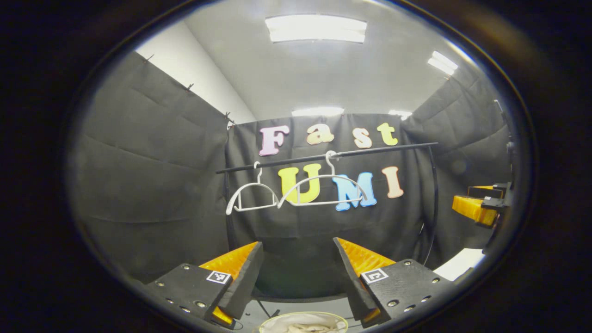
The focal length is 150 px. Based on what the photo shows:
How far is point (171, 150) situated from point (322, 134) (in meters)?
1.227

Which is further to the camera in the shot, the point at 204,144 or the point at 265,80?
the point at 265,80

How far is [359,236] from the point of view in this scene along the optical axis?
95.6cm

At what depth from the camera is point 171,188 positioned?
2.151 feet

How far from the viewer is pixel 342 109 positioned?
2616 millimetres

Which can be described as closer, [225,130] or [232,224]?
[232,224]

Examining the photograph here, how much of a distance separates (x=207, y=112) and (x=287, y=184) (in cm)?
108.4

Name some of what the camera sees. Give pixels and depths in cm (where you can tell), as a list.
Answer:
- black rail [333,154]: 51.2 cm
- black rack post [434,203]

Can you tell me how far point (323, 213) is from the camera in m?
1.054

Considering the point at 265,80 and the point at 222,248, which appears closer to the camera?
the point at 222,248

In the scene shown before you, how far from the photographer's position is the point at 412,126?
115.4 centimetres

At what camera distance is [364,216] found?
3.291ft

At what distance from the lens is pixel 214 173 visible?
3.648 ft

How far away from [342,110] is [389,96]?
39.64 inches

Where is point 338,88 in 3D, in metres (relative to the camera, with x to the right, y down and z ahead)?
(0.726, -1.549, 2.139)

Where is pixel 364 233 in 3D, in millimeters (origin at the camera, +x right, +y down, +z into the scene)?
(527, 575, 956)

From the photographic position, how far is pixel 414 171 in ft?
3.287

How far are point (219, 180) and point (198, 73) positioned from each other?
1.670m
